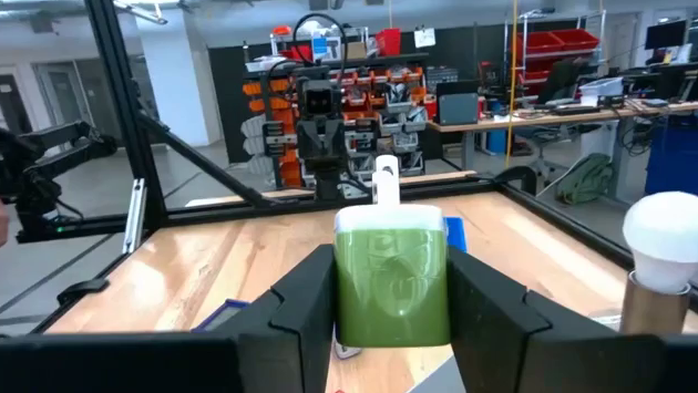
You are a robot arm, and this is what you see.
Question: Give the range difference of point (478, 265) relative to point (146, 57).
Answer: -4.34m

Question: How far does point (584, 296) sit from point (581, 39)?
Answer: 4.04m

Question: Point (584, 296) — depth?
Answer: 0.39m

